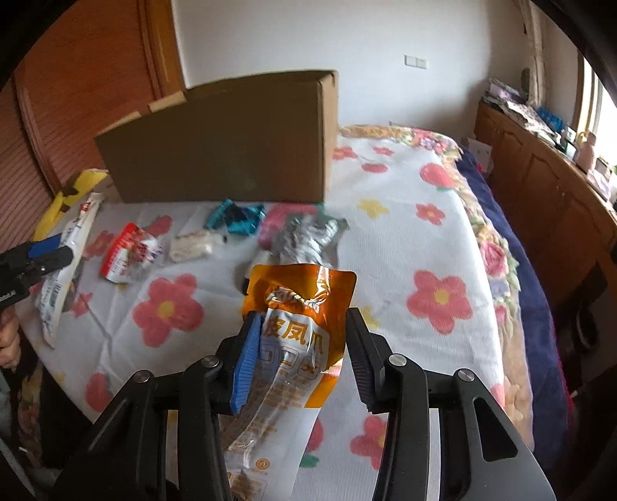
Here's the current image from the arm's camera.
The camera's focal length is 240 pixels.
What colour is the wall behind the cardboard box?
White

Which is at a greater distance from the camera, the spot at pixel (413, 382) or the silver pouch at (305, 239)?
silver pouch at (305, 239)

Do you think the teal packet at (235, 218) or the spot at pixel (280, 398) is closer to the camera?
spot at pixel (280, 398)

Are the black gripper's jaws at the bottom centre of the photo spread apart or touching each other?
Spread apart

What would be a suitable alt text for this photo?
A black robot gripper reaches over a bed with a floral sheet, where several packets lie near an open cardboard box.

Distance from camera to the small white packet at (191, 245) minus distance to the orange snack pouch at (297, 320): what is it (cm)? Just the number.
8.4

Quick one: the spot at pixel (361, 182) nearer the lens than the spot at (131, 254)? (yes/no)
No

